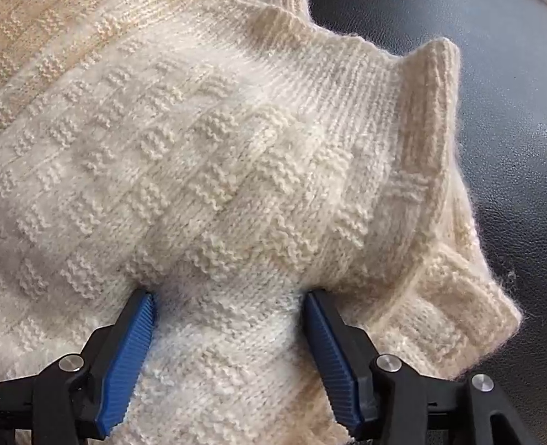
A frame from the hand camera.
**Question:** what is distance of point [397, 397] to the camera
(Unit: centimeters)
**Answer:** 6.8 cm.

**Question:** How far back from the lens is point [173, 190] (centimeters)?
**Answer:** 11.9 cm.

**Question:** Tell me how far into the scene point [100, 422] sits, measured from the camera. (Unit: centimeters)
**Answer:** 6.0 cm.

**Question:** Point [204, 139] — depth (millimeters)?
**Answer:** 123 mm.

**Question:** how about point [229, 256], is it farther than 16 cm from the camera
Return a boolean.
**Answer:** False

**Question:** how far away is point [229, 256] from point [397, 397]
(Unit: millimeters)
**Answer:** 70 mm.

